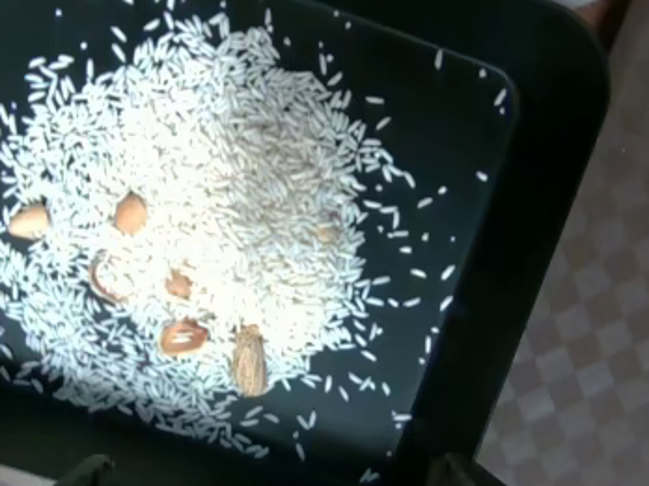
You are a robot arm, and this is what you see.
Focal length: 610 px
| camera-to-surface at (120,224) distance (centimeters) | 21 |
| the surface at (13,319) camera distance (centimeters) | 21 |
| Distance (the surface at (386,464), the surface at (306,66)) (centimeters) | 15 |
| the surface at (495,362) distance from viewpoint (centimeters) | 21 |
| the surface at (133,229) z-depth (centimeters) | 21 |
| the surface at (306,66) distance to camera (centimeters) | 22 |
| lens-to-surface at (623,261) distance (centimeters) | 24 |
| lens-to-surface at (386,464) distance (centimeters) | 23 |
